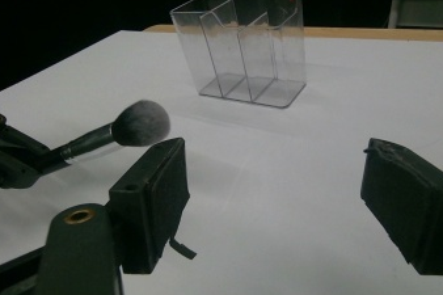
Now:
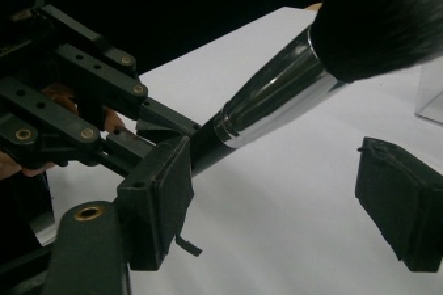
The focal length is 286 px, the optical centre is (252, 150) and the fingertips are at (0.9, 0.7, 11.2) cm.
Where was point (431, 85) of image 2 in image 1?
[203, 74]
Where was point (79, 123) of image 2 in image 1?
out of view
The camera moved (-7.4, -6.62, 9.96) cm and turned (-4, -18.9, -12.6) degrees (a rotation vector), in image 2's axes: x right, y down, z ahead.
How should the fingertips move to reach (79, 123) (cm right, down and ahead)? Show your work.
In image 1: out of view, so can't triangulate
Depth ≈ 12.1 cm
Right of the camera = (x − centre x) × depth / focal length = (79 − 252) × 12.1 / 286 = -7.3 cm
Down from the camera = (y − centre y) × depth / focal length = (123 − 150) × 12.1 / 286 = -1.1 cm
Offset = (right, down, depth) − fingertips = (-7.3, -1.1, 12.1) − (0.9, 0.7, 11.2) = (-8.2, -1.8, 0.9) cm
Between the fingers? no
